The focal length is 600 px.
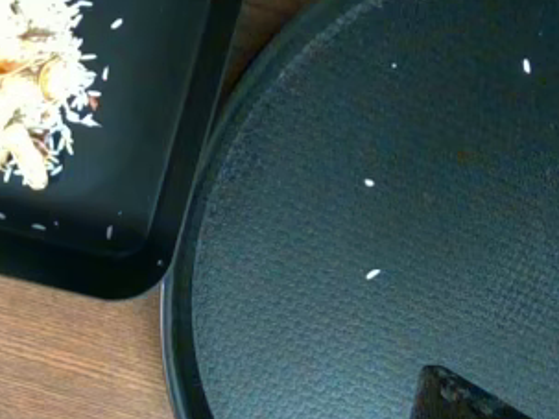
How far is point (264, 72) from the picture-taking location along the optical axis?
0.873ft

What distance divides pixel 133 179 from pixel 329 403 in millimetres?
149

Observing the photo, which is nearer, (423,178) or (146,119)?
(146,119)

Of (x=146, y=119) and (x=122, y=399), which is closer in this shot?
(x=146, y=119)

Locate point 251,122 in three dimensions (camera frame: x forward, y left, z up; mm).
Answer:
(278, 14, 40)

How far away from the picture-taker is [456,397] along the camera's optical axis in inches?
3.53

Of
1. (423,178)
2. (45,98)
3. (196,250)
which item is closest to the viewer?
(45,98)

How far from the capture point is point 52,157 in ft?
0.86

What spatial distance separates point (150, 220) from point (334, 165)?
0.298ft

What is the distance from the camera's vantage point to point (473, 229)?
0.31 meters

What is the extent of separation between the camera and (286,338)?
30.2 centimetres

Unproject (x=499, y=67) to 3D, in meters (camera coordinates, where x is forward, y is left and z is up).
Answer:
(0.303, -0.101, 0.067)

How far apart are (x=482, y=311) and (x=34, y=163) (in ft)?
0.76

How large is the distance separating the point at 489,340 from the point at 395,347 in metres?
0.05

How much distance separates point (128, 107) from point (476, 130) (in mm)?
166

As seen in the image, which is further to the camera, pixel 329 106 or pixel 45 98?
pixel 329 106

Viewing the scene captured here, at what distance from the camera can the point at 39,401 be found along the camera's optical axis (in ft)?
0.93

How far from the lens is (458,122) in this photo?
303 mm

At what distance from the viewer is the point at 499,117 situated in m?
0.31

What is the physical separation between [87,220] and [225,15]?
112 mm

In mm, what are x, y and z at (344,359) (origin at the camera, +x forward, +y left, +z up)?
(311, -30, -74)

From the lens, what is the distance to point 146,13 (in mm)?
262

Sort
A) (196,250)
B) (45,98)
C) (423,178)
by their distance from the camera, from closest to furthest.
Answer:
(45,98) < (196,250) < (423,178)
